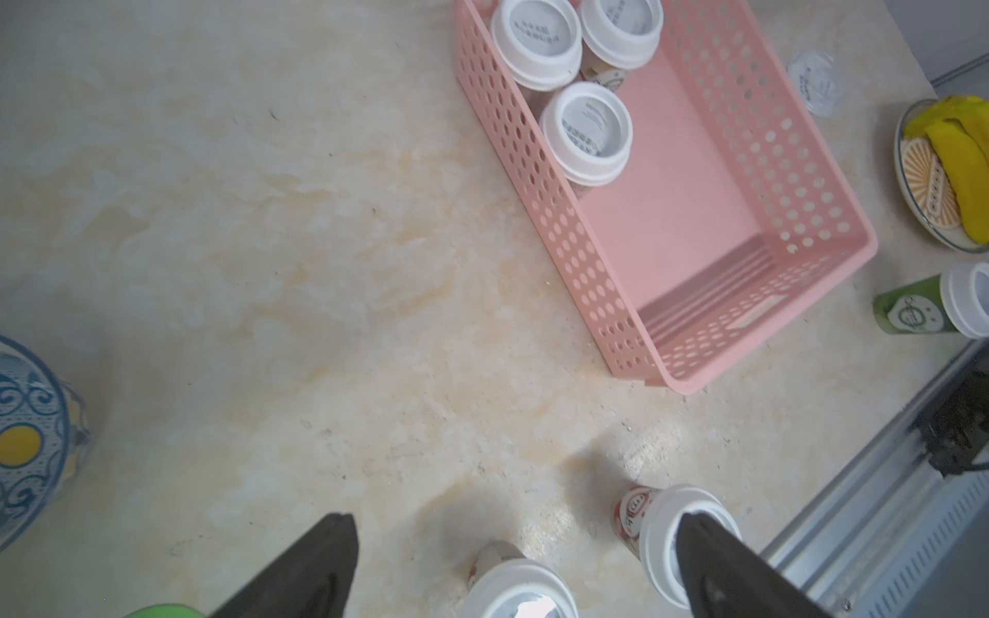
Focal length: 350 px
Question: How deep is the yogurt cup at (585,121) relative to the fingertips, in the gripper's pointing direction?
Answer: 9.3 inches ahead.

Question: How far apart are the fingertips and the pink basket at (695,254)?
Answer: Something like 13.3 inches.

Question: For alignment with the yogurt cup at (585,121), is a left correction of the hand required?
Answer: nope

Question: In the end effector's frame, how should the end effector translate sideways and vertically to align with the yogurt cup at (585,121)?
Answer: Shift 2.4 inches right and 3.9 inches up.

